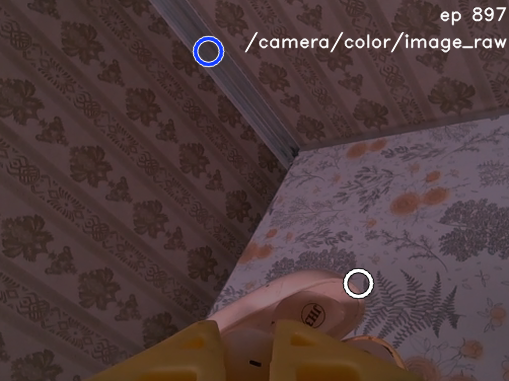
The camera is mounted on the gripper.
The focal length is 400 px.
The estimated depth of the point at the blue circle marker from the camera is 76 centimetres.
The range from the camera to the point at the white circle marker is 51 centimetres.
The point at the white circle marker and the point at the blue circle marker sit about 51 centimetres from each other.
